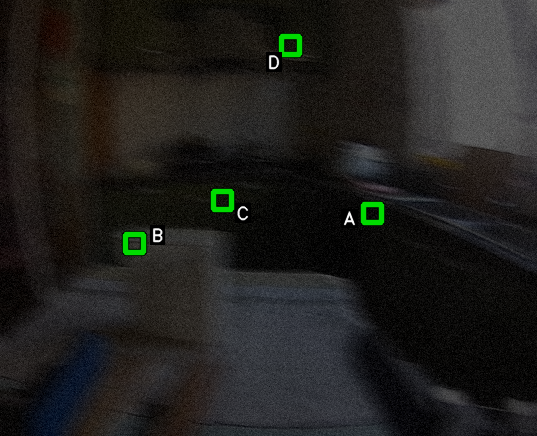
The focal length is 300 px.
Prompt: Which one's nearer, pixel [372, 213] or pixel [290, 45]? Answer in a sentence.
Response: In the comparison between pixel [372, 213] and pixel [290, 45], the closer to the camera is pixel [372, 213].

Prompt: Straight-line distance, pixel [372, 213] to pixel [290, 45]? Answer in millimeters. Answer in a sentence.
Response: Taking depth into account, pixel [372, 213] and pixel [290, 45] are 1522 millimeters apart.

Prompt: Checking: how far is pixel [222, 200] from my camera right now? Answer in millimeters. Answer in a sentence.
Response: Pixel [222, 200] has a depth from the camera of 1955 millimeters.

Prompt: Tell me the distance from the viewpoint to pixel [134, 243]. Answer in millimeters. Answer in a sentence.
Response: Pixel [134, 243] sits 378 millimeters from the camera.

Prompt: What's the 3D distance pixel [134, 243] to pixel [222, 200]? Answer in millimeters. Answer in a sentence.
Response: The straight-line distance between pixel [134, 243] and pixel [222, 200] is 1589 millimeters.

